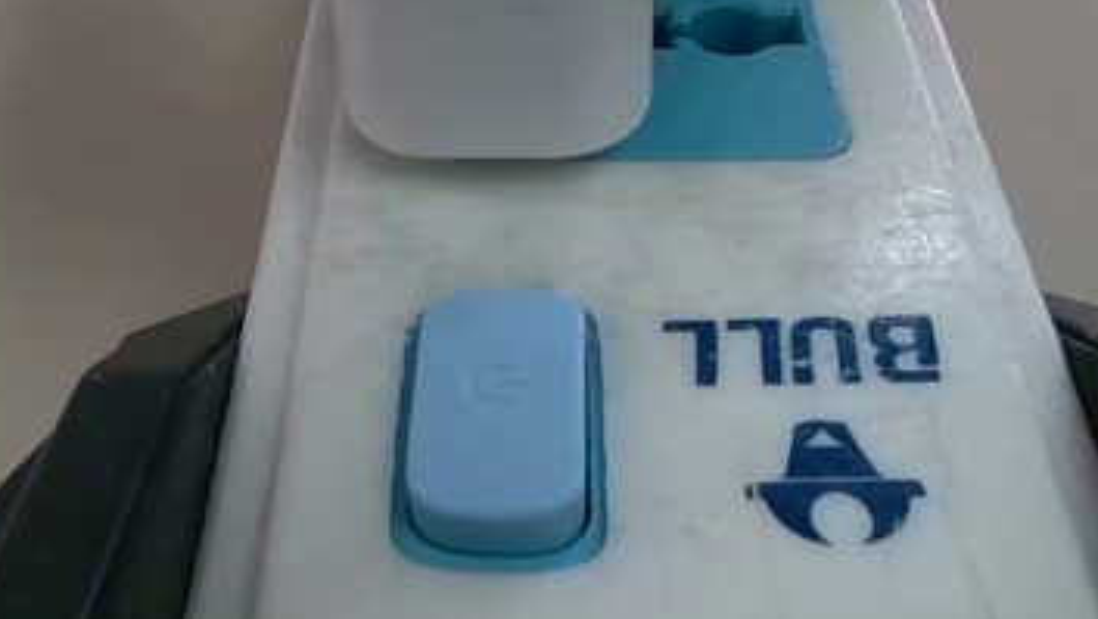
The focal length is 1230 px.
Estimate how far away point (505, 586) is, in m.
0.071
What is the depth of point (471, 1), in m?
0.084
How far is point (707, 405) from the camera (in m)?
0.080
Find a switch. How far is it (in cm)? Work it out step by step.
Pixel: (499, 362)
Endpoints: (405, 423), (592, 423)
Size in pixels = 592 - 405 = 187 px
Real size ~ 1.1 cm
Distance from the camera = focal length * real size / size in pixels = 1230 * 1.1 / 187 = 7.2 cm
